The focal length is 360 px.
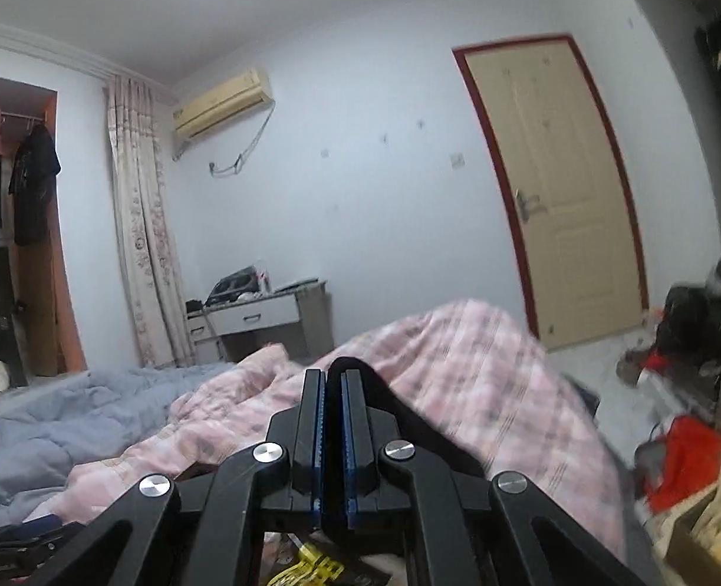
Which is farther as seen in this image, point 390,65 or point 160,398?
point 390,65

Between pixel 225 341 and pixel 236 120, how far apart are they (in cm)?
151.1

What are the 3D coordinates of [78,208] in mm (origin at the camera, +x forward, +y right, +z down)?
(1454, -1471, -450)

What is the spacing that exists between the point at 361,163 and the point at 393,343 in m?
1.682

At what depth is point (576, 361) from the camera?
170.8cm

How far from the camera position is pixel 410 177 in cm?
203.7

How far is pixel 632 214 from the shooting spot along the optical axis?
5.669 ft

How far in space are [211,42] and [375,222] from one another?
1726mm

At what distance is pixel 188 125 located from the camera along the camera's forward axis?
2.175m

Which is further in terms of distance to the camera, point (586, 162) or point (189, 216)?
point (189, 216)

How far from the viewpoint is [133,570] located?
39 millimetres

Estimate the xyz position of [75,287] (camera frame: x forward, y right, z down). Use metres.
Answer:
(1.400, -1.405, -0.025)

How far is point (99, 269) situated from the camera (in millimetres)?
1565

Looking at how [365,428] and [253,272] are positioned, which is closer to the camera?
[365,428]

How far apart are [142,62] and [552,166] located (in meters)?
2.729

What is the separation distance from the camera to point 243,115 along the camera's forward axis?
7.243ft

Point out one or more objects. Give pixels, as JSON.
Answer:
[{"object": "black cloth", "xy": [367, 369]}]

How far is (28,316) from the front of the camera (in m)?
1.358
